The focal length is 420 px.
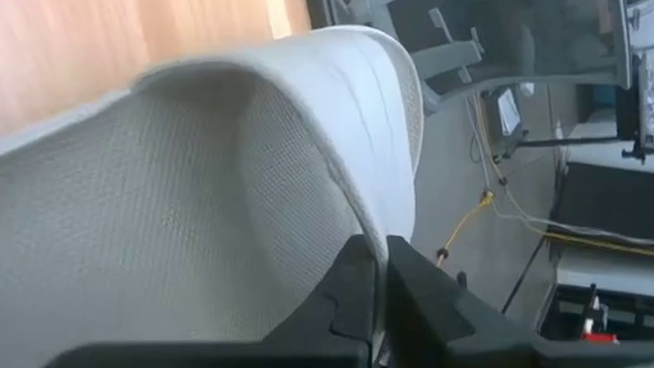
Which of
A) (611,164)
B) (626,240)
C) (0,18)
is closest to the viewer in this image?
(0,18)

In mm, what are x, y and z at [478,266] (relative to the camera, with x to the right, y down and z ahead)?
(1098, 593, 2964)

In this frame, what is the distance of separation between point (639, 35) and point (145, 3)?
4.293 m

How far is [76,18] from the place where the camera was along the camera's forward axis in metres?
0.133

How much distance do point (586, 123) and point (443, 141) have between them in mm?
2283

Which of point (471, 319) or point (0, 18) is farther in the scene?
point (0, 18)

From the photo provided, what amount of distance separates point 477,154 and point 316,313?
308.3cm

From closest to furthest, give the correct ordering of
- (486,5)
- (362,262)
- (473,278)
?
1. (362,262)
2. (486,5)
3. (473,278)

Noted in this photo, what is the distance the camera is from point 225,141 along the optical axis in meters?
0.132

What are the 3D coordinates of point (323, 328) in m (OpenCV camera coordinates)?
(0.000, 0.021, 0.061)

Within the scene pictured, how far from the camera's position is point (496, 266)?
3.238 metres

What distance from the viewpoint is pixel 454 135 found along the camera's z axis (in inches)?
103.74

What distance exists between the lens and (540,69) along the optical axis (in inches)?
48.33

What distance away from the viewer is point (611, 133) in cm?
280.8

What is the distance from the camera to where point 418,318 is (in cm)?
6.9

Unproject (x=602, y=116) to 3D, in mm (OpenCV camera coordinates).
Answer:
(2671, -660, 3930)

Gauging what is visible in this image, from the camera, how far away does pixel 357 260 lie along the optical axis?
0.087 meters

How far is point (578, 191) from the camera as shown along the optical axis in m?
3.982

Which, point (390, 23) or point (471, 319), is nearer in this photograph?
point (471, 319)

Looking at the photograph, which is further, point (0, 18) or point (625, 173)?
point (625, 173)

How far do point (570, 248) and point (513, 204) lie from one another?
1367 mm

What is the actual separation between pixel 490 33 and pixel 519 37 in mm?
82

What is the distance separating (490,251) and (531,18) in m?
2.339
